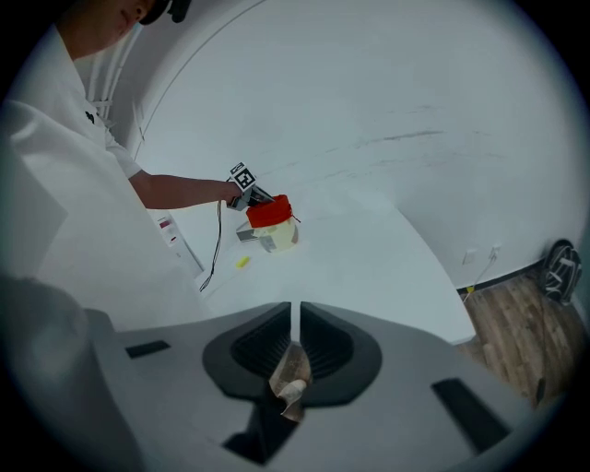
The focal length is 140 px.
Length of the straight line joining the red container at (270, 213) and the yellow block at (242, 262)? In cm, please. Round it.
roughly 23 cm
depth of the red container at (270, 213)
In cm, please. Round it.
roughly 50 cm
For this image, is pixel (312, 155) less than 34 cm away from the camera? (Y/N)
N
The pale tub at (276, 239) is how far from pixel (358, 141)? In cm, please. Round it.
roughly 54 cm
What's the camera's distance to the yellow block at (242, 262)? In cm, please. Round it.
roughly 55 cm
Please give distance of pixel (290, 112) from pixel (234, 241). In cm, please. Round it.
roughly 90 cm
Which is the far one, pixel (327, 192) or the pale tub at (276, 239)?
pixel (327, 192)
